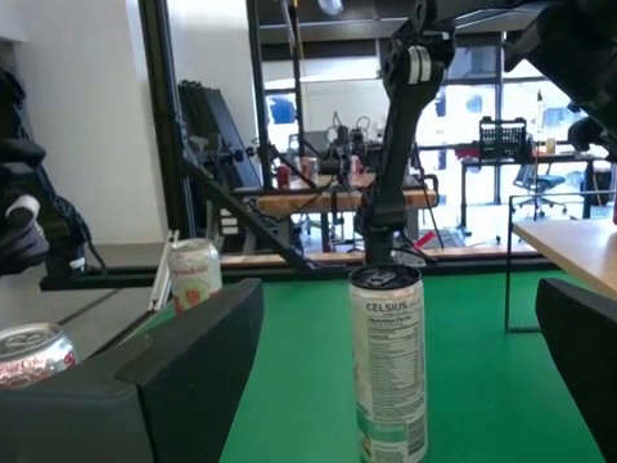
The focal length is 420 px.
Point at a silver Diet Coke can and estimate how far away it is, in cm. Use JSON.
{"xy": [22, 354], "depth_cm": 30.5}
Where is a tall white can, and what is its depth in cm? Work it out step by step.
Location: (386, 284)
Edges: (355, 365), (424, 363)
Size in pixels = √((424 - 355)² + (365 - 363)²) = 69 px
True size ≈ 4.8 cm
Depth = focal length × true size / size in pixels = 420 × 4.8 / 69 = 29.2 cm
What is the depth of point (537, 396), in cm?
43.8
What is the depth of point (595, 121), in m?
0.366
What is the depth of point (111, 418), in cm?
5.3
